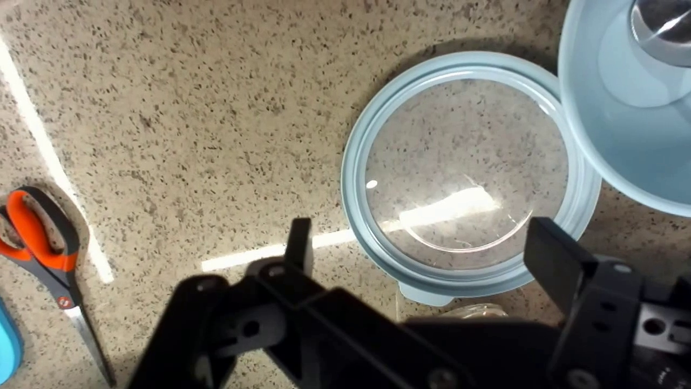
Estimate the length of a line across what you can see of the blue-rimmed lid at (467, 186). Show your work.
True size: about 18.4 cm
Opposite edges: (416, 66), (512, 288)
Apparent size = sqrt((512 - 416)^2 + (288 - 66)^2) = 242 px
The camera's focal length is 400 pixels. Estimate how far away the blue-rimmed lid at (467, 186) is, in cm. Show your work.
Depth = focal length * true size / apparent size = 400 * 18.4 / 242 = 30.4 cm
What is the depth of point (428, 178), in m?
0.307
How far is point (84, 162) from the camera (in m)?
0.334
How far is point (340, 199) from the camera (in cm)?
32.1
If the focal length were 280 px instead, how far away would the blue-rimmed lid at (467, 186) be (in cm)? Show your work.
Depth = focal length * true size / apparent size = 280 * 18.4 / 242 = 21.3 cm
